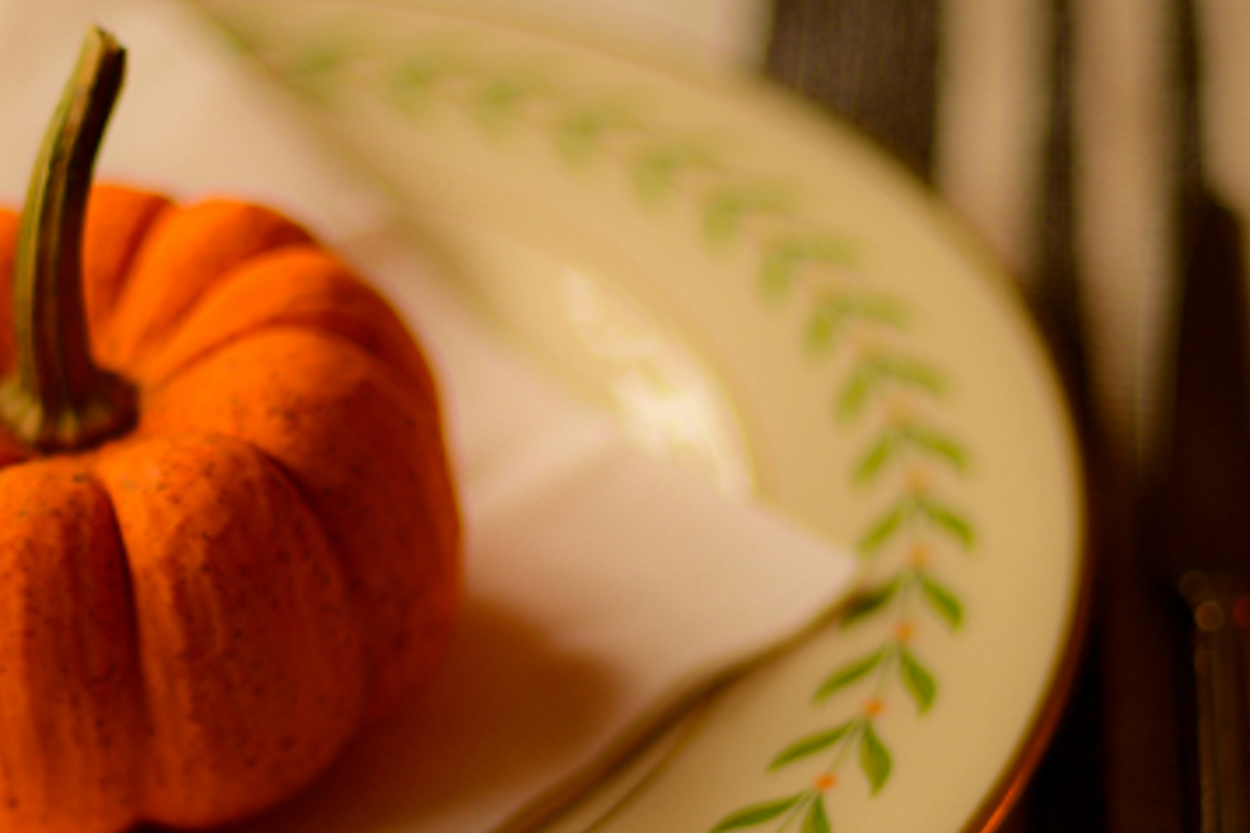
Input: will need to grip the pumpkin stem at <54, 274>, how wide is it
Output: ~0.7 cm
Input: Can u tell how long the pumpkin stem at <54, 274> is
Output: ~4.7 cm
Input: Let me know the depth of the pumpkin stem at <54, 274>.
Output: ~29.7 cm
